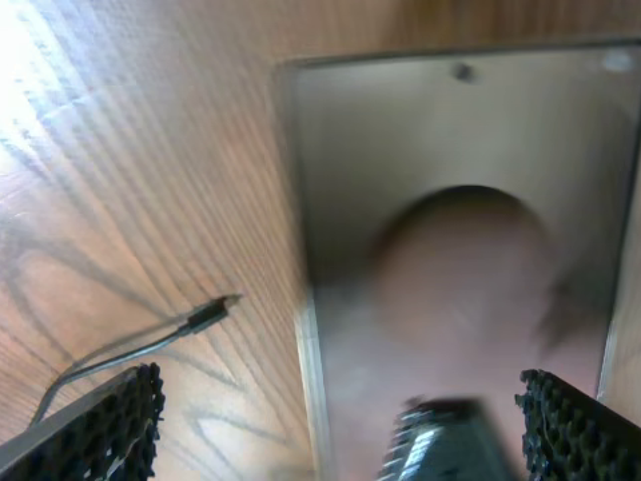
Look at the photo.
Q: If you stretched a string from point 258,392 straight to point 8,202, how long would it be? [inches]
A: approximately 8.3 in
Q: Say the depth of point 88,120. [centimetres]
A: approximately 18.5 cm
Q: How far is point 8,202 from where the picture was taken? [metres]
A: approximately 0.204 m
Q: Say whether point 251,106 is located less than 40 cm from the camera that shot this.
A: yes
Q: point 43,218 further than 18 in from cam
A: no
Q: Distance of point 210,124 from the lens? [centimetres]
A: approximately 19.3 cm
